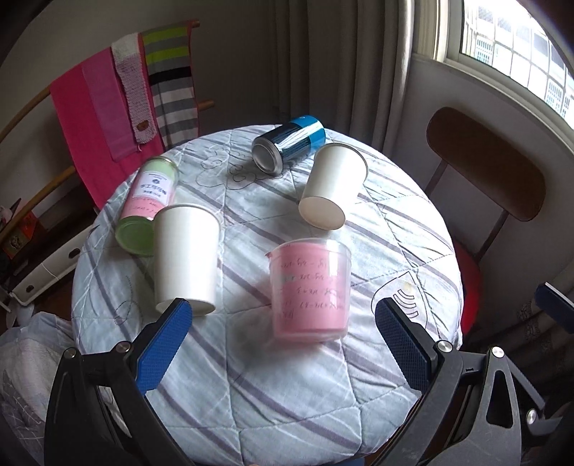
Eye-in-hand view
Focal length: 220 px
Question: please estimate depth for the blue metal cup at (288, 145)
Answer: Close to 0.291 m.

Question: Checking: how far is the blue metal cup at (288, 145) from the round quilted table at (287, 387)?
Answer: approx 0.286 m

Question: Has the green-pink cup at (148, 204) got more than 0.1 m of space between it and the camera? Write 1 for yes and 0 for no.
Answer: 1

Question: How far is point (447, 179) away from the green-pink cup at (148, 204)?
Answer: About 0.836 m, straight-line.

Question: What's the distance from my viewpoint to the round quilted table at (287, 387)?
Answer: About 0.144 m.

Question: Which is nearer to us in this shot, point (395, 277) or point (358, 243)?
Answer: Point (395, 277), I think.

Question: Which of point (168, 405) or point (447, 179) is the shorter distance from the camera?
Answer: point (168, 405)

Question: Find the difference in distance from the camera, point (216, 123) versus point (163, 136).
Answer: 0.364 m behind.

